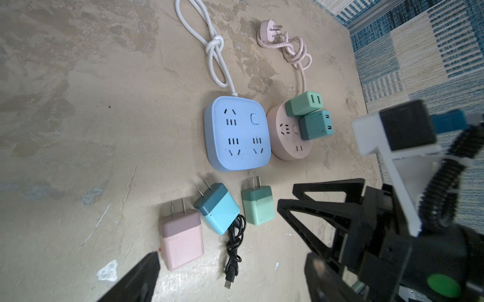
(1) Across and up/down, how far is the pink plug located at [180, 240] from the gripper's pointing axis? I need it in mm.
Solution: 52 mm to the left, 73 mm down
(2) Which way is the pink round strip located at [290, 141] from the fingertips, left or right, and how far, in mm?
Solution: 104 mm to the right
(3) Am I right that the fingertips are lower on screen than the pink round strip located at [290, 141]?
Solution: yes
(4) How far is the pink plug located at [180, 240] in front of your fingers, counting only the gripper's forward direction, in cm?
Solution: ~5.5 cm
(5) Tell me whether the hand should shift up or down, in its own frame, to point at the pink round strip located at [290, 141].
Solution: down
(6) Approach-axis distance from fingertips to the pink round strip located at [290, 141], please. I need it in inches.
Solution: ~8.0 in
